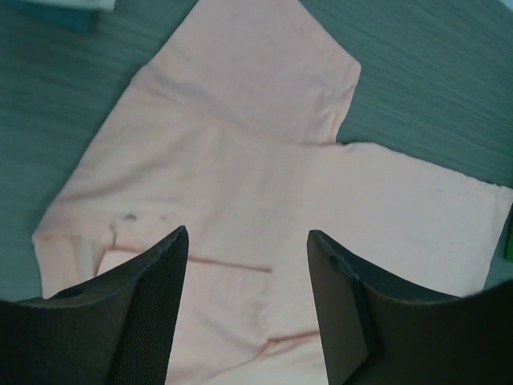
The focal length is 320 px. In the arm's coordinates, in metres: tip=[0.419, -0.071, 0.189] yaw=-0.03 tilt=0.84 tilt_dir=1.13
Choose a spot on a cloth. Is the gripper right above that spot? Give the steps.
Cloth: pixel (209, 147)
Going straight down, the gripper lands at: (179, 191)
Error right in the picture ~ 0.031 m
Error up in the picture ~ 0.042 m
Picture right, in the arm's axes = (cos(yaw), sin(yaw)) = (cos(-0.03), sin(-0.03)) = (1.000, -0.030)
Picture up, in the arm's axes = (-sin(yaw), cos(yaw)) = (0.030, 1.000)
Move = error right * picture right + error up * picture up = 0.031 * (1.000, -0.030) + 0.042 * (0.030, 1.000) = (0.032, 0.041) m
Target = tip + move = (0.419, -0.071) + (0.032, 0.041) = (0.451, -0.030) m
Length of the move = sqrt(0.032**2 + 0.041**2) = 0.052 m
Lined up (within 0.02 m)? 0.052 >= 0.02, so no
